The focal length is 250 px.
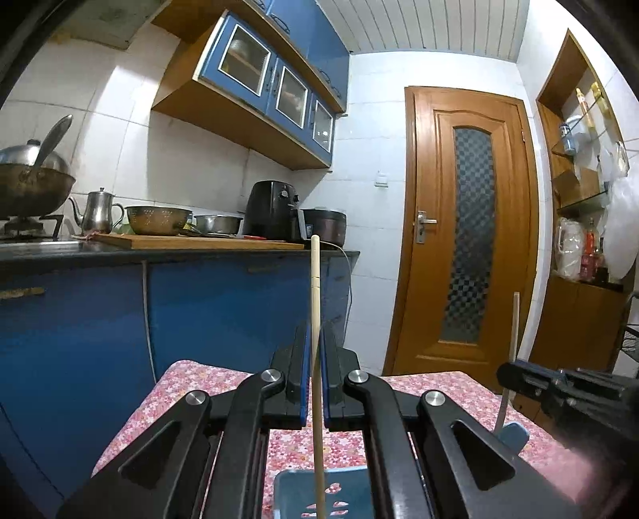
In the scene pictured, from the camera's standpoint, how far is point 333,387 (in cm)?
7.6

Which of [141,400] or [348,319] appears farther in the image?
[348,319]

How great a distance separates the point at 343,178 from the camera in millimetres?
1530

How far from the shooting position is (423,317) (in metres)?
1.319

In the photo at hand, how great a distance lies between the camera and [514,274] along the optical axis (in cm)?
110.5

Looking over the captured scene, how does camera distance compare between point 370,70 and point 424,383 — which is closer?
point 424,383

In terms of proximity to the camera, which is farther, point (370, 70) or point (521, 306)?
point (370, 70)

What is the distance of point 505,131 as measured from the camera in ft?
3.417

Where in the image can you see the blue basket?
[292,495]

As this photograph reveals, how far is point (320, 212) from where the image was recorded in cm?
131.7

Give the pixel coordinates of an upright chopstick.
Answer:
[314, 288]

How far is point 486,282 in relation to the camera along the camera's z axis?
118.2 cm

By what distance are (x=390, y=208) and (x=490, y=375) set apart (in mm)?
1253

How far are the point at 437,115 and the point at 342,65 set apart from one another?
2.454 ft

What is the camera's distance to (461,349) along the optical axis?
1242 mm

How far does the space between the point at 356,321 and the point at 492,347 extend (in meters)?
0.905

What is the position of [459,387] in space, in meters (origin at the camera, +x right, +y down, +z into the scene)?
(0.264, 0.228, 0.363)

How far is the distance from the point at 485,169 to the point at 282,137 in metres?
1.176

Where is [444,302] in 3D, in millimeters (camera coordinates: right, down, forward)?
(723, 206, 1273)
